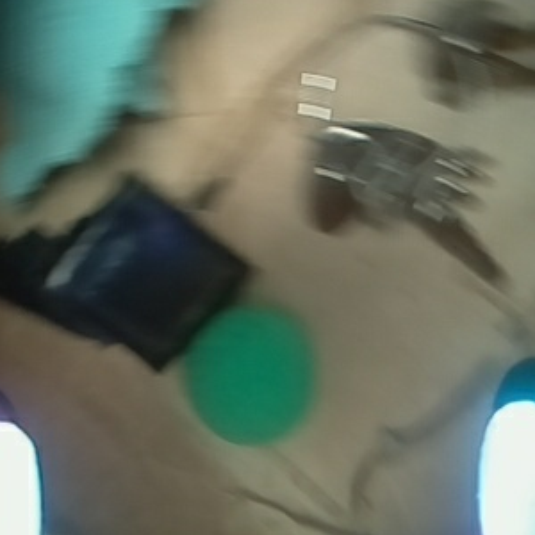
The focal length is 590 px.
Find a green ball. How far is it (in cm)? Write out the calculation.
Location: (250, 375)
Edges: (205, 423), (303, 326)
Apparent span = sqrt((303 - 205)^2 + (423 - 326)^2) = 138 px
True span ≈ 4.1 cm
Depth = focal length * true span / apparent span = 590 * 4.1 / 138 = 17.5 cm
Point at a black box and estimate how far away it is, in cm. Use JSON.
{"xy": [116, 270], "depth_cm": 16.7}
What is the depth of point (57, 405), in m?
0.199
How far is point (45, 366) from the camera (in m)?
0.200
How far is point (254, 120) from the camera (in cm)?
18.6
